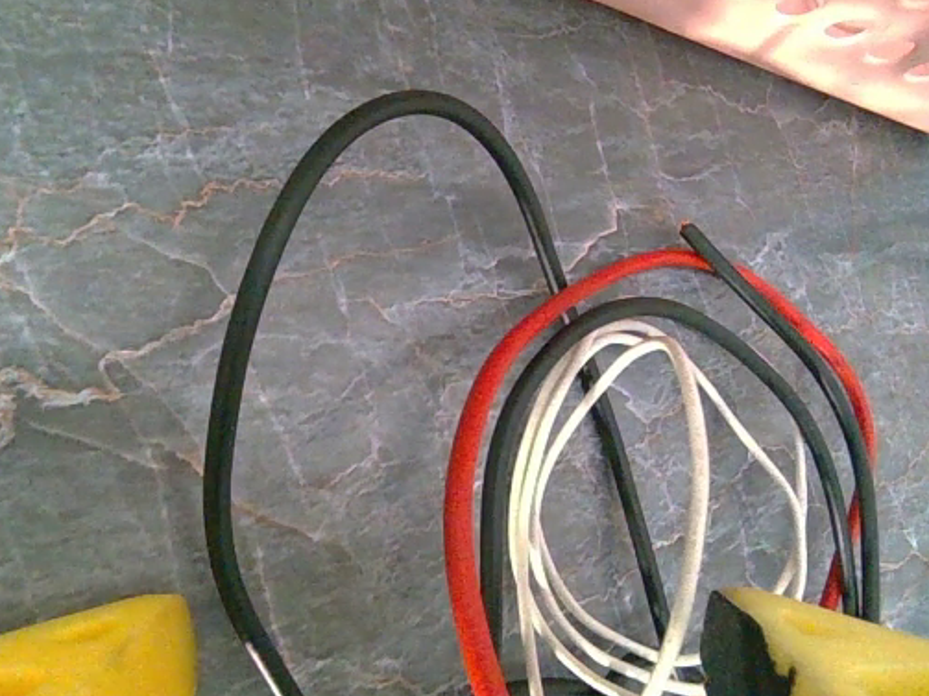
How far ahead of your fingertips is the perforated pink plastic basket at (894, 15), counting only the way the gripper faces?
(A) 8 cm
(B) 15 cm
A
Where is the perforated pink plastic basket left-right relative to the gripper fingers, and how far?
(A) 8 cm to the right
(B) 8 cm to the left
A
